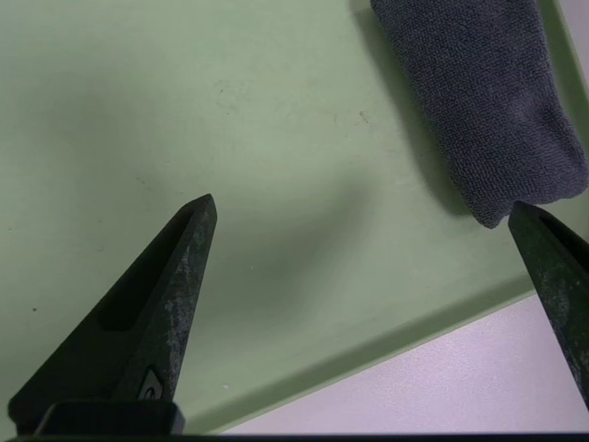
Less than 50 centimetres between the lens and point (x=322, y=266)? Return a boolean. true
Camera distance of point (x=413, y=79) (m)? 0.175 metres
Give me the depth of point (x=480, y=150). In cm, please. 16.1 centimetres
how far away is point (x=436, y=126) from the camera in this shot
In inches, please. 6.9 inches
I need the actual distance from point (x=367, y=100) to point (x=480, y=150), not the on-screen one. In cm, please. 6.2 centimetres
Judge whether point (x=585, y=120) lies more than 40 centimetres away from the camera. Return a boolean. false
